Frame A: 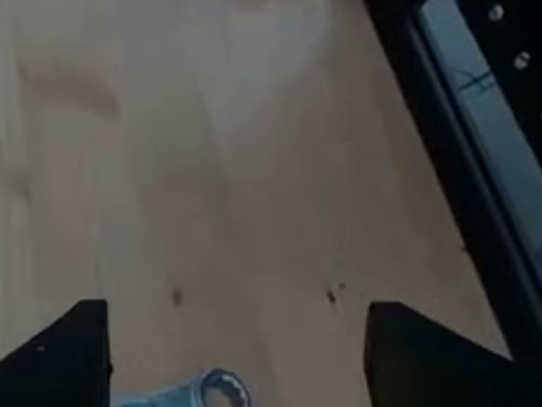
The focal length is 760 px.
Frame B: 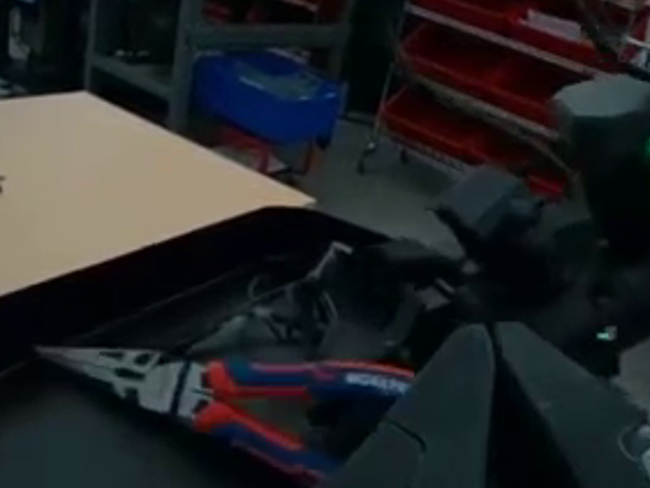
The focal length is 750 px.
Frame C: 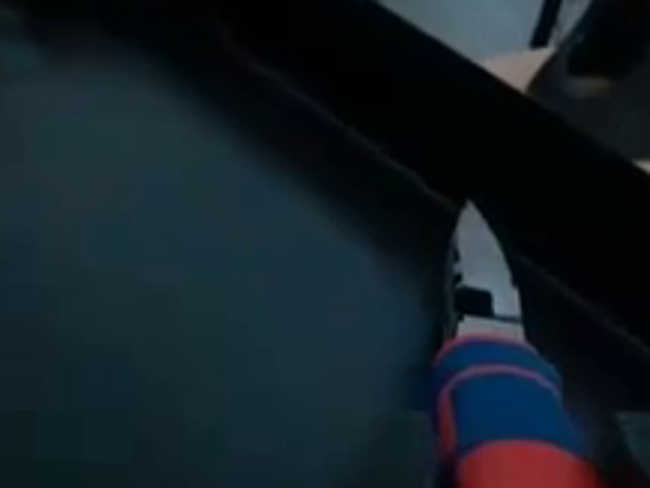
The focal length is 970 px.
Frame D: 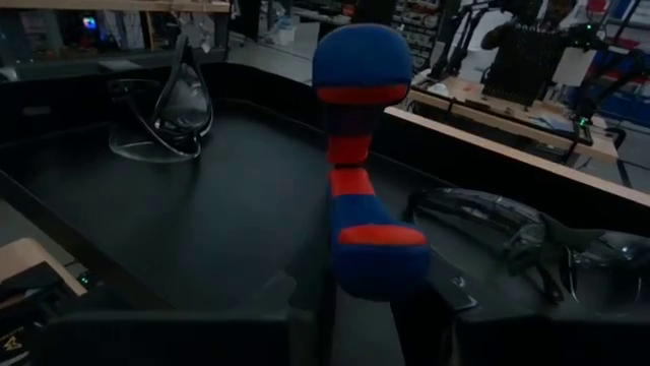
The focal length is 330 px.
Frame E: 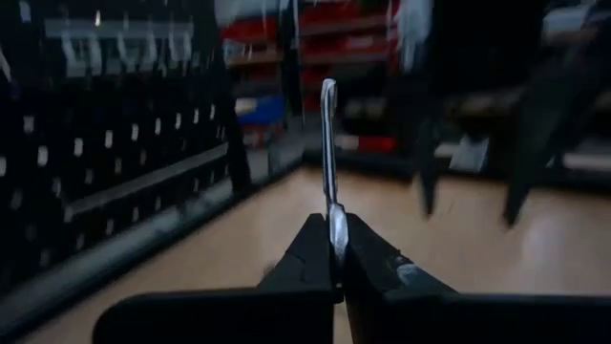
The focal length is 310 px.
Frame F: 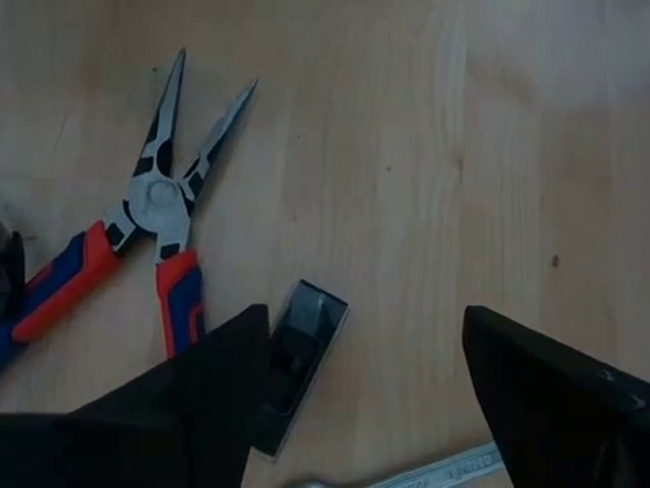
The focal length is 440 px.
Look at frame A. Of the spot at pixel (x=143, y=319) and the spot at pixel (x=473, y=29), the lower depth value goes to the spot at pixel (x=143, y=319).
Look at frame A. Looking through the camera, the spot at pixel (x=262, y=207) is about 0.328 m away.
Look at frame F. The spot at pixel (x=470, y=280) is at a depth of 0.208 m.
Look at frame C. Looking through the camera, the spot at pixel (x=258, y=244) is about 0.239 m away.
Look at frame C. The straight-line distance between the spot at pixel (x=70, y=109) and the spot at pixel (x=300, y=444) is 0.128 m.
